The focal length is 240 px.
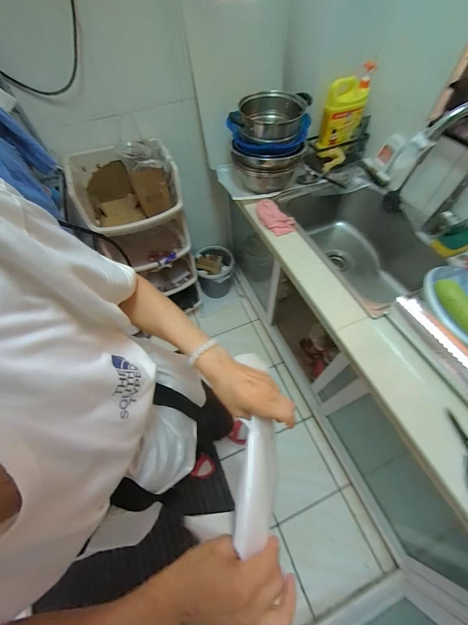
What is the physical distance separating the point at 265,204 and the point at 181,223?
1.223 ft

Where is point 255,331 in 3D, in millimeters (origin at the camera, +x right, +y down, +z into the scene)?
(131, 115, 1477)

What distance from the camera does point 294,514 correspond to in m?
1.030

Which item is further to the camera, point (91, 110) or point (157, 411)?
point (91, 110)

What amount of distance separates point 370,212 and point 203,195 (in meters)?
0.783

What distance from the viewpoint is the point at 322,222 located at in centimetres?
109.7

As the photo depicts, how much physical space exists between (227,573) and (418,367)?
566mm

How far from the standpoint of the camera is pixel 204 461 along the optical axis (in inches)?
42.88

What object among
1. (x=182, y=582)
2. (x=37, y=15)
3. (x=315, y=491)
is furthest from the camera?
(x=315, y=491)

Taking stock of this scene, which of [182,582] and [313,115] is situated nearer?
[182,582]

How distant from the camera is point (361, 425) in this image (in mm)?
937

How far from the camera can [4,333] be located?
0.176 m

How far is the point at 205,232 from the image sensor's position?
63.83 inches

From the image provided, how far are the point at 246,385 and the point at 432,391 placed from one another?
0.480 m

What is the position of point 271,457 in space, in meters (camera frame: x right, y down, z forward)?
(0.059, 0.226, 0.382)

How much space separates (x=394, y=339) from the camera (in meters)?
0.609

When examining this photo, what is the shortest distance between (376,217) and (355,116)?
0.366m

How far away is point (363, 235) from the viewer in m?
1.051

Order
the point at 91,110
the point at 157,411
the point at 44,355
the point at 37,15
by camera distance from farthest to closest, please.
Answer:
the point at 91,110 > the point at 37,15 > the point at 157,411 > the point at 44,355

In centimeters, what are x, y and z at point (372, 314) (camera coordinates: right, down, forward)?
(36.9, 0.6, 65.0)

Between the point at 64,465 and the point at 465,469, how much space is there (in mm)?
660

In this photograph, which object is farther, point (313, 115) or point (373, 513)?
point (373, 513)

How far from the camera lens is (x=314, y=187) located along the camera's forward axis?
949 millimetres
